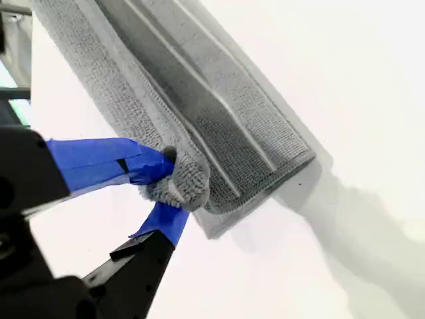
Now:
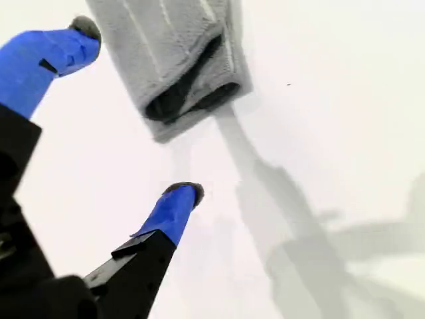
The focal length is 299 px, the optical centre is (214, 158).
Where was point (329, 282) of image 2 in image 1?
out of view
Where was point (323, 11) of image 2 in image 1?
[305, 124]
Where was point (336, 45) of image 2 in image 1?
[320, 147]
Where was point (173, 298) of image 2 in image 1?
out of view
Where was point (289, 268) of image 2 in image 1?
out of view
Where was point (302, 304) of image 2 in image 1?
out of view
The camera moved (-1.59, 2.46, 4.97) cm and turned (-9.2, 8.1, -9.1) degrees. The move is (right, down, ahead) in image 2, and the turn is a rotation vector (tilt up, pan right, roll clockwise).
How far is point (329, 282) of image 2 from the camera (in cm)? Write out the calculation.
Same point in image 1: out of view, so can't triangulate
Estimated depth: about 16.7 cm
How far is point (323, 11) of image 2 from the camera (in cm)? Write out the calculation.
Same point in image 1: (305, 124)
Lens distortion: small
Without the rotation = (305, 124) rotated by (9.2, -8.1, 9.1) degrees = (270, 88)
Parallax in y = 88 - 11 = 77 px
Pixels from centre = 88 - 158 = -70 px
Depth = (focal length * move down - pixels from centre * move ahead) / parallax = (299 * 2.46 - (-70) * 4.97) / 77 = (735.54 - (-347.9)) / 77 = 1083.44 / 77 = 14.1 cm
